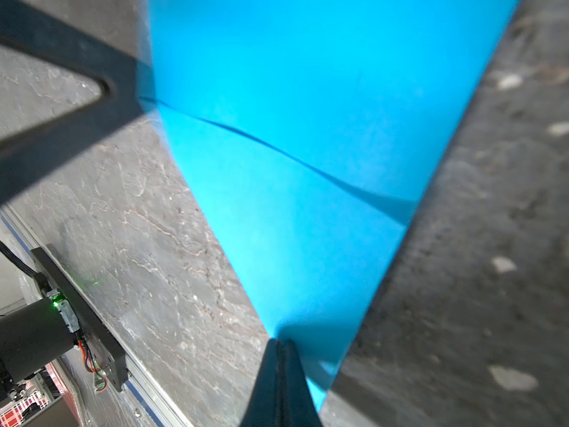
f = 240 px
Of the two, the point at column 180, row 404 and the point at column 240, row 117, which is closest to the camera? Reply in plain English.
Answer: The nearer one is the point at column 240, row 117.
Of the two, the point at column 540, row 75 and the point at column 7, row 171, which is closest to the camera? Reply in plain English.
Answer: The nearer one is the point at column 540, row 75.
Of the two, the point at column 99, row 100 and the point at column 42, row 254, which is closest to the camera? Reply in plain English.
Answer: The nearer one is the point at column 99, row 100.
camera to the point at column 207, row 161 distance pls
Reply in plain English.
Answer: About 8.7 centimeters from the camera.
